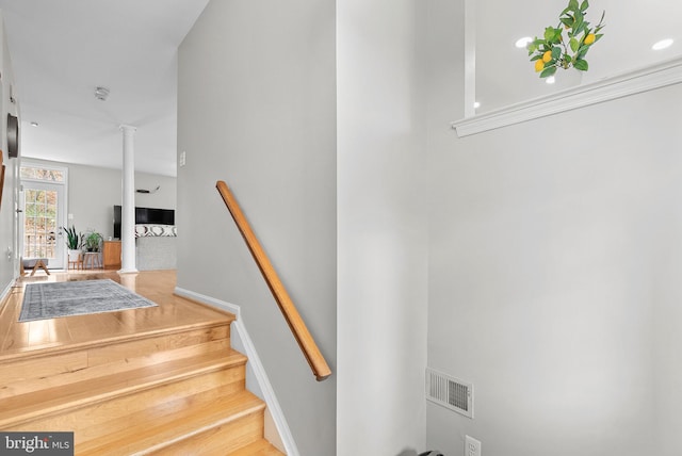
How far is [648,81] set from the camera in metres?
1.16

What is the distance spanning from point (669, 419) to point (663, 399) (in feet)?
0.21

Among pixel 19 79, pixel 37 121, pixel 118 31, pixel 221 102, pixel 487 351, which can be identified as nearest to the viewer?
pixel 487 351

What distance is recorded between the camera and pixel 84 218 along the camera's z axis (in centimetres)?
804

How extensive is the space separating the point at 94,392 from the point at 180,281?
153 centimetres

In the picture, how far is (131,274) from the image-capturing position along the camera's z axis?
5.04m

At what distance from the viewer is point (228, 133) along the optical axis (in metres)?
2.22

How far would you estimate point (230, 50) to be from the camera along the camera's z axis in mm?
2199

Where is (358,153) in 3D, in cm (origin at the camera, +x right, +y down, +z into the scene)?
(8, -34, 147)

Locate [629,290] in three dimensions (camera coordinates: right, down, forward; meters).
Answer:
(1.06, 0.23, 1.19)

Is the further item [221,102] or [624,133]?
[221,102]

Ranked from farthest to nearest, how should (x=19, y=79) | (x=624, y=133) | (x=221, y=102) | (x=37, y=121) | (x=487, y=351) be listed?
1. (x=37, y=121)
2. (x=19, y=79)
3. (x=221, y=102)
4. (x=487, y=351)
5. (x=624, y=133)

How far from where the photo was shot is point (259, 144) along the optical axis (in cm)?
189

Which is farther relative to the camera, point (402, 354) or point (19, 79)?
point (19, 79)

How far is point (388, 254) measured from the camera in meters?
1.61

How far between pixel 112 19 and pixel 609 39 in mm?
3507

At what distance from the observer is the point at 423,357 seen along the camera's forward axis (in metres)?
1.78

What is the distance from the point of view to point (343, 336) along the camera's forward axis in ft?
4.58

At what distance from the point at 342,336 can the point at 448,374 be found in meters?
0.70

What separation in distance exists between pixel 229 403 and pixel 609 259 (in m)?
1.89

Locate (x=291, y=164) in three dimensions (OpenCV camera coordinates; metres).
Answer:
(-0.25, -0.32, 1.64)

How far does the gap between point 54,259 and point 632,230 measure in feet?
33.5

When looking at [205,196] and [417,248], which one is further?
[205,196]
